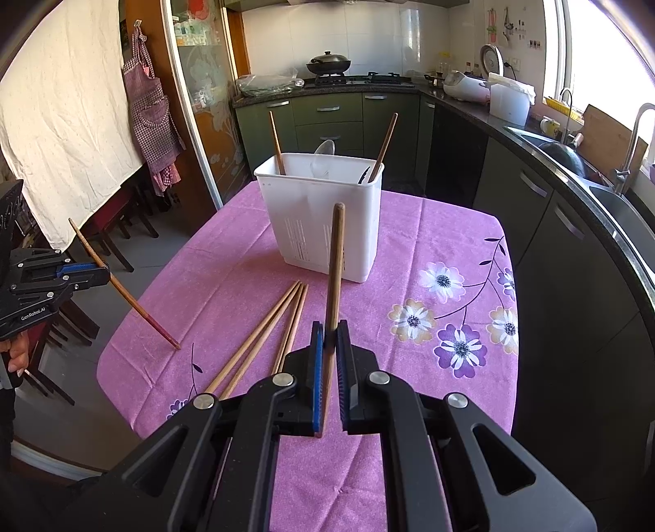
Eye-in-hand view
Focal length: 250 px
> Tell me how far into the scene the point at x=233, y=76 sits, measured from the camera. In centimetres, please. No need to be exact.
137 centimetres
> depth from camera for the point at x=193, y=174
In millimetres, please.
1218 millimetres
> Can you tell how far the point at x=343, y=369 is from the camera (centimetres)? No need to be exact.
9 centimetres
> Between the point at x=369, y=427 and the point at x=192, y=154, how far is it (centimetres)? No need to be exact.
145 centimetres
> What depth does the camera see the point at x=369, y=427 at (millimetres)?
68 millimetres
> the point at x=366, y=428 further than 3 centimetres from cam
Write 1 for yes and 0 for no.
1
